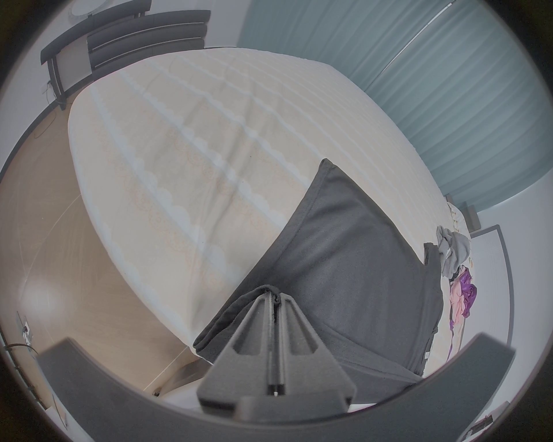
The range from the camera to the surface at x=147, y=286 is 10.9 centimetres.
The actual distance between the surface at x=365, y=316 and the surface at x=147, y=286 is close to 27.2 centimetres.
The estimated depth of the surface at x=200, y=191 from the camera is 15.2 centimetres.
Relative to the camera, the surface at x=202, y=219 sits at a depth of 14.4 centimetres.
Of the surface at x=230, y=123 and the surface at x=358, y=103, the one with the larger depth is the surface at x=358, y=103.
